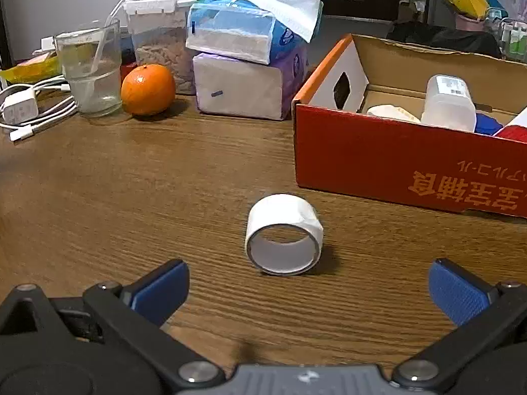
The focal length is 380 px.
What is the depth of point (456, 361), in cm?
6.1
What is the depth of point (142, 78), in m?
0.38
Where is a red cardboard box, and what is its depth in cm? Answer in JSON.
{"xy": [346, 150], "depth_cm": 26.9}
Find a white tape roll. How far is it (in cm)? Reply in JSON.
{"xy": [274, 257], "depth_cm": 22.2}
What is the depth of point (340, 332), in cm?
19.3
